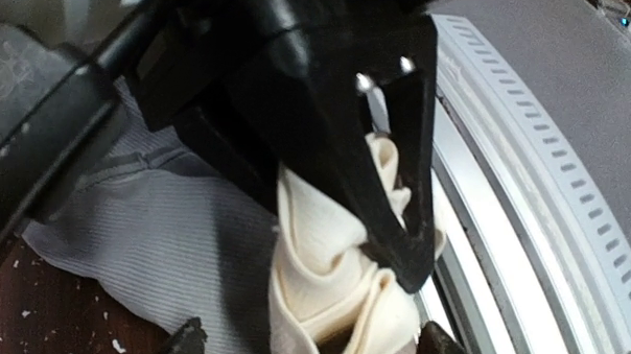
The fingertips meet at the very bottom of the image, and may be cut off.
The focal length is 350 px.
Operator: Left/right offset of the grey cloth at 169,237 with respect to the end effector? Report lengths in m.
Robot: Approximately 0.054 m left.
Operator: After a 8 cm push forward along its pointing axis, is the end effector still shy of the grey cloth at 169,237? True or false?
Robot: false
